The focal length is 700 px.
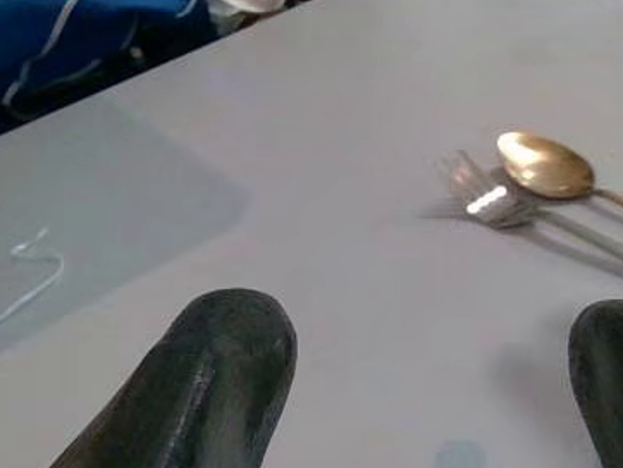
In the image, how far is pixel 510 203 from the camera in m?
0.36

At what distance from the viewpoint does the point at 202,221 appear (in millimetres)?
445

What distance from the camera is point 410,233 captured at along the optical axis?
36.6 centimetres

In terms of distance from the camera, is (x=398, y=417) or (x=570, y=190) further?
(x=570, y=190)

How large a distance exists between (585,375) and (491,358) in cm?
18.2

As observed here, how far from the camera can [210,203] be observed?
459 mm

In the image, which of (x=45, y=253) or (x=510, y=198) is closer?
(x=510, y=198)

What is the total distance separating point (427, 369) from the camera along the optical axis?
28.4 cm

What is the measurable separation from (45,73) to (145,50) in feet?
0.38

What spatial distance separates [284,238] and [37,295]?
154mm

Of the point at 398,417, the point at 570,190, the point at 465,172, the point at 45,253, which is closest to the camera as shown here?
the point at 398,417

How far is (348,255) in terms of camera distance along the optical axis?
365mm

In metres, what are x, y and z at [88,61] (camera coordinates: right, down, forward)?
(-0.256, -0.200, 0.844)

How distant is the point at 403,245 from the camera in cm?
35.9

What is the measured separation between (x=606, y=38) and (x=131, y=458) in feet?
1.73

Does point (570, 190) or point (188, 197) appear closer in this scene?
point (570, 190)

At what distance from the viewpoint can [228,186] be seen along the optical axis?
47.4 cm

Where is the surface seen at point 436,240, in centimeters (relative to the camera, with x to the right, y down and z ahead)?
(6.4, 0.3, 35.4)

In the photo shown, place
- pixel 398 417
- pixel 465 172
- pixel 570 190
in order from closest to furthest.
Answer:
pixel 398 417, pixel 570 190, pixel 465 172

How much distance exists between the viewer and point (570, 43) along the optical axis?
0.52 meters

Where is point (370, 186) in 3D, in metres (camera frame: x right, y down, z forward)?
(0.036, -0.028, 0.418)

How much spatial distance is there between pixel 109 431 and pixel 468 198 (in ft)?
1.07

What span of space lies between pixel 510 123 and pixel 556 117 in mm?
29
